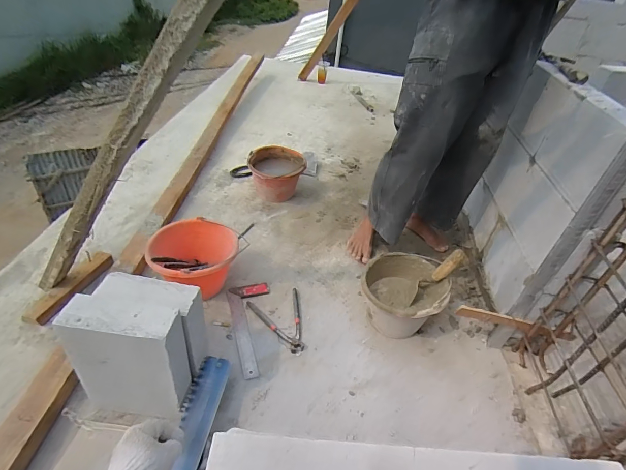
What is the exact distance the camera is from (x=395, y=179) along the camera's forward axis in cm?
105.7

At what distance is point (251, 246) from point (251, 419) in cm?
58.1

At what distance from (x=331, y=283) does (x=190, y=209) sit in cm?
59.3

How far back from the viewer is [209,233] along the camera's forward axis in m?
1.139

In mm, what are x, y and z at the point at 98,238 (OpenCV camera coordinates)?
(-715, 11, 1202)

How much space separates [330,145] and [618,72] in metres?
1.189

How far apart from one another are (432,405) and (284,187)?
2.936ft

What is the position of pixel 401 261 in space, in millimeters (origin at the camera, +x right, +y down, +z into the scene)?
(270, 80, 1100)

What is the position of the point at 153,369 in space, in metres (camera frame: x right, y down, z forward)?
(-0.298, 0.251, 0.675)

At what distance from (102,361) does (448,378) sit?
0.803 m

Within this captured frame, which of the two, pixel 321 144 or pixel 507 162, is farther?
pixel 321 144

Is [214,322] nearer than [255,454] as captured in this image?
No

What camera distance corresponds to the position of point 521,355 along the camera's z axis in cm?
97.7

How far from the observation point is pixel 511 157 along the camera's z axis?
1137mm

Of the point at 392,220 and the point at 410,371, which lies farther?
the point at 392,220

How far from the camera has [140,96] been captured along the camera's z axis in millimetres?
594

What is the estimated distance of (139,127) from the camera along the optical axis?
2.127ft

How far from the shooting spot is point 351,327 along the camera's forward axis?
1.034 meters

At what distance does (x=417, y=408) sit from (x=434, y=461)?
0.402 metres

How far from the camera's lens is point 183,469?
2.211 ft

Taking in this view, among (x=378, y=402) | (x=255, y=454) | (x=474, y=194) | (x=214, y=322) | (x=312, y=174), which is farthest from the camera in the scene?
(x=312, y=174)

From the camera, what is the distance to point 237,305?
1056 millimetres

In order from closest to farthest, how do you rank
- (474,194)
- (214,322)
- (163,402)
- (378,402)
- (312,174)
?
(163,402) < (378,402) < (214,322) < (474,194) < (312,174)
